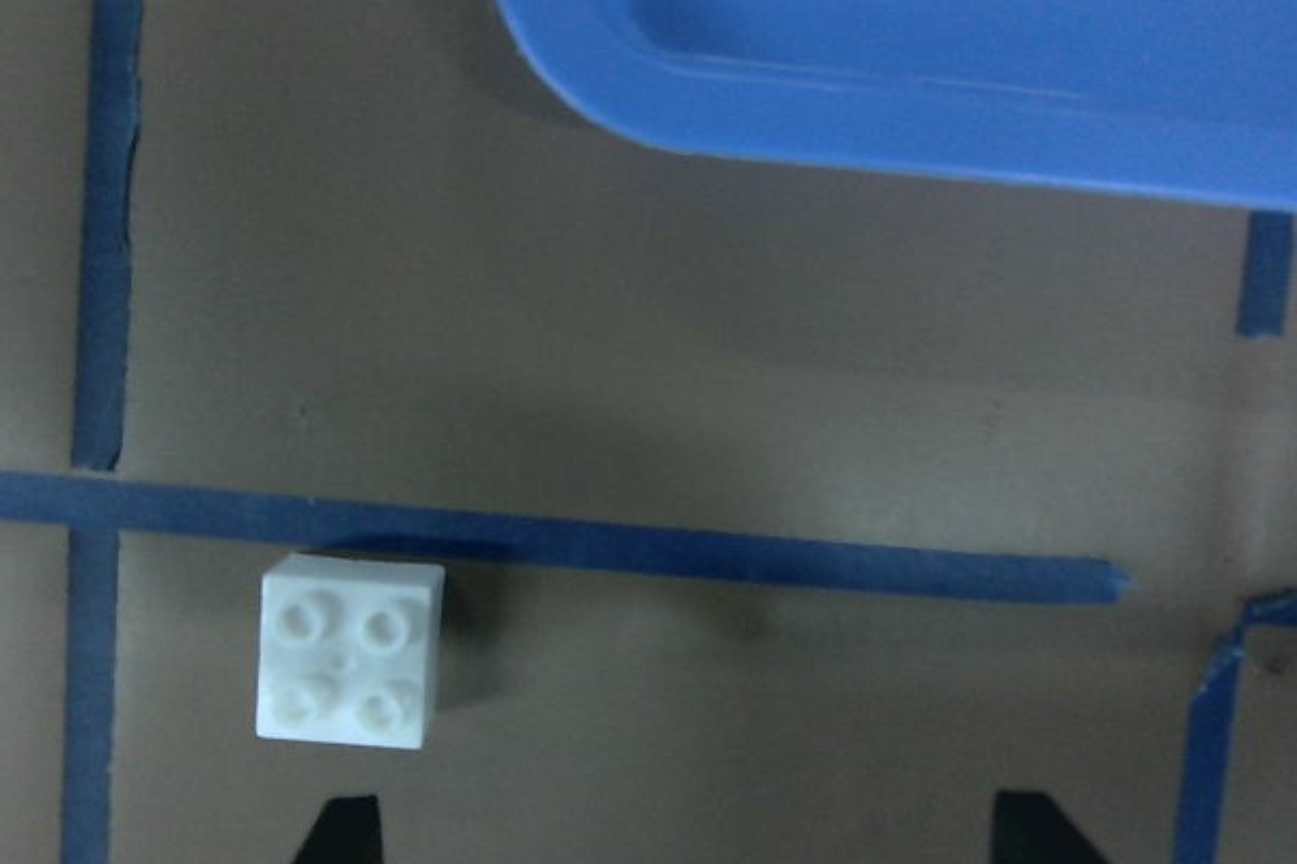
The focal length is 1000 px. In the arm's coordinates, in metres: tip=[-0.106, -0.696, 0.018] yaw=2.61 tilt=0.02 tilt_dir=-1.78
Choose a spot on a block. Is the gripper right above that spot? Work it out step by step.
Block: pixel (345, 628)
Spot straight below the gripper: (677, 723)
Error right in the image ≈ -0.061 m
Error up in the image ≈ 0.025 m
Image right, in the arm's axes = (cos(yaw), sin(yaw)) = (cos(2.61), sin(2.61)) = (-0.862, 0.507)
Image up, in the arm's axes = (-sin(yaw), cos(yaw)) = (-0.507, -0.862)
Move = error right × image right + error up × image up = -0.061 × (-0.862, 0.507) + 0.025 × (-0.507, -0.862) = (0.040, -0.052) m
Goal = tip + move = (-0.106, -0.696) + (0.040, -0.052) = (-0.066, -0.748) m
Distance to move = √(0.040² + (-0.052)²) = 0.066 m
Lined up (within 0.02 m)? 0.066 ≥ 0.02, so no
